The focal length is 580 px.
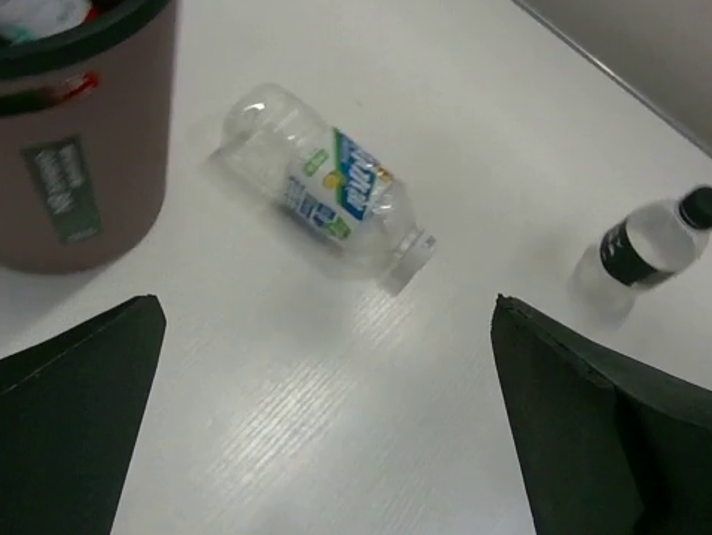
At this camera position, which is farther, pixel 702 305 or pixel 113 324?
pixel 702 305

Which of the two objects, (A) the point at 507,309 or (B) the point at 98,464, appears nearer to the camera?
(B) the point at 98,464

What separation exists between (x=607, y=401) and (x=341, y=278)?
39.7 centimetres

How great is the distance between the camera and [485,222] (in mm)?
538

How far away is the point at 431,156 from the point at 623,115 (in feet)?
0.832

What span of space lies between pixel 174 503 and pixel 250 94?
0.302 m

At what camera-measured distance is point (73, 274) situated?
0.425 metres

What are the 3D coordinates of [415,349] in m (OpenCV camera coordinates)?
(0.047, 0.065, 0.470)

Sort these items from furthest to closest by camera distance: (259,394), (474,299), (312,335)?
1. (474,299)
2. (312,335)
3. (259,394)

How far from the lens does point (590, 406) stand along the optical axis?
0.090 meters

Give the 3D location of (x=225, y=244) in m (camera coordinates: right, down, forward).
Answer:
(-0.105, -0.019, 0.465)

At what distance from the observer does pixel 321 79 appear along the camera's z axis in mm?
560

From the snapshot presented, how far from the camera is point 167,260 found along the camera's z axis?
1.470 feet

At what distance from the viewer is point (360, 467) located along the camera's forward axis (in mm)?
423

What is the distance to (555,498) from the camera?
108mm

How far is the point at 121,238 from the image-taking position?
1.351 ft

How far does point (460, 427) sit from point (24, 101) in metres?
0.362

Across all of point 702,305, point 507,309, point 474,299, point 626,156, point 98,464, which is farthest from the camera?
point 626,156

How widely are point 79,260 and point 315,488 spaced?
22.9 cm

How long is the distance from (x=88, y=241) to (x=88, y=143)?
0.118m

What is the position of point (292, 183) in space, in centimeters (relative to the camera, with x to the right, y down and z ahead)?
(-5.0, -6.6, 45.4)

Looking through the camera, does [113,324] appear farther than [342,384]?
No

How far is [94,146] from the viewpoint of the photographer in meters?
0.293
